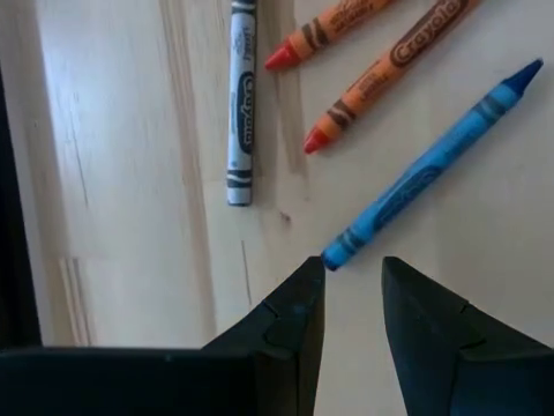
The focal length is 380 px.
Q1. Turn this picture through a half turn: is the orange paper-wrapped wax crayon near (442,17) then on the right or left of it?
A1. Left

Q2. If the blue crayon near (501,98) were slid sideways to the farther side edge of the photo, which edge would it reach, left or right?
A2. Left

